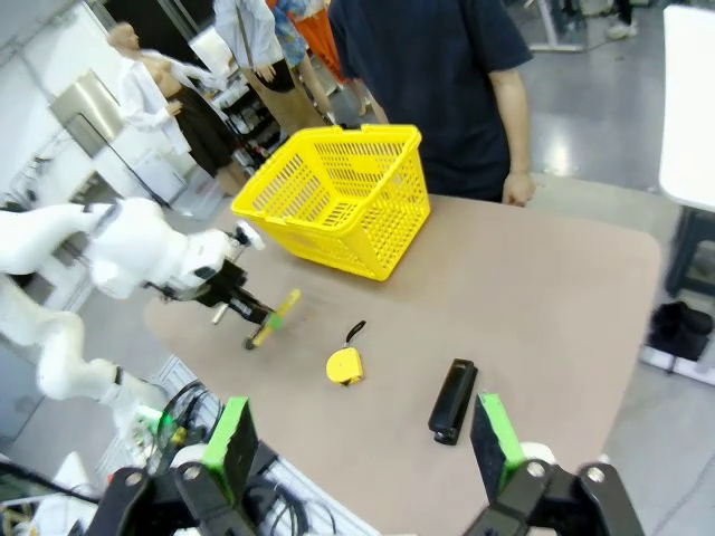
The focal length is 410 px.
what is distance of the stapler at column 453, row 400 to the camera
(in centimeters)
Approx. 51.2 centimeters.
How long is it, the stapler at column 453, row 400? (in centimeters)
Approx. 12.2 centimeters.
